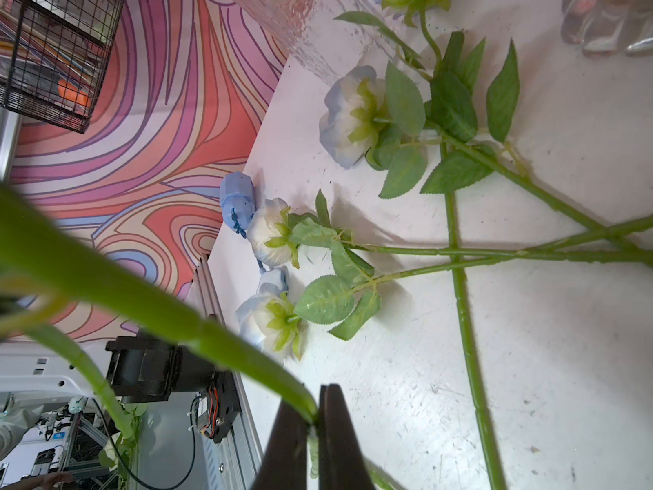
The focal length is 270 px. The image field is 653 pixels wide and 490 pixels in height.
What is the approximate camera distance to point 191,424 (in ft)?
1.536

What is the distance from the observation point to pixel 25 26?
1.082 ft

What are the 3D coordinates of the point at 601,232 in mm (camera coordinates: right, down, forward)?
(140, -6, 144)

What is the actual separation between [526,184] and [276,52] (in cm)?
59.8

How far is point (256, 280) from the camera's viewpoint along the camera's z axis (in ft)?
1.406

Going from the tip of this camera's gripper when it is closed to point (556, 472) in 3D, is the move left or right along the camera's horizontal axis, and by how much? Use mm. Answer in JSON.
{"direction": "right", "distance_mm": 116}

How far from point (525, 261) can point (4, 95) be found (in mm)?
623

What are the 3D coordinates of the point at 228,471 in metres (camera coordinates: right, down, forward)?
(-0.129, 0.277, 0.356)

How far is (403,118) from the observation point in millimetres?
236

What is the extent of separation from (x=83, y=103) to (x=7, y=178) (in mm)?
199

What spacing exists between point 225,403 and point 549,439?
370mm

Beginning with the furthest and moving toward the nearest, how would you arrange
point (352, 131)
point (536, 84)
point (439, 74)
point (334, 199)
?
point (334, 199)
point (352, 131)
point (439, 74)
point (536, 84)

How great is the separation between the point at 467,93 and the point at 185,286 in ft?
2.310

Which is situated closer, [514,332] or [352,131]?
[514,332]

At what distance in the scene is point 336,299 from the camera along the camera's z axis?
0.778ft

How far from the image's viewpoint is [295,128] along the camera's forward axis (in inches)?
18.08

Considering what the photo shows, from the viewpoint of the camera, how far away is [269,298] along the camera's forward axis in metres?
0.303

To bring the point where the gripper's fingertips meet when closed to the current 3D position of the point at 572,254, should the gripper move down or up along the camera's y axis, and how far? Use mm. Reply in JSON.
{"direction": "up", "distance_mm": 46}

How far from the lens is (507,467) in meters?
0.153

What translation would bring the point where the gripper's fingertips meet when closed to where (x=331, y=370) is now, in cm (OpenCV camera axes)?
(0.6, 6.4, 17.1)

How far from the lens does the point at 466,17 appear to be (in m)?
0.248

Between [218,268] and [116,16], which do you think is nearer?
[116,16]

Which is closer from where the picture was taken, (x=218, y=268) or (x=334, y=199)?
(x=334, y=199)

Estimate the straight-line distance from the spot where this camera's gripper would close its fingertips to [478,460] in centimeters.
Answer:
13.2

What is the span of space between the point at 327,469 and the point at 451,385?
153 millimetres

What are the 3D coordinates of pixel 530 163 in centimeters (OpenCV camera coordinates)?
(13.1, -4.9, 18.1)

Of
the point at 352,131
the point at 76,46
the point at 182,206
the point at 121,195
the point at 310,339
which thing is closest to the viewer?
the point at 352,131
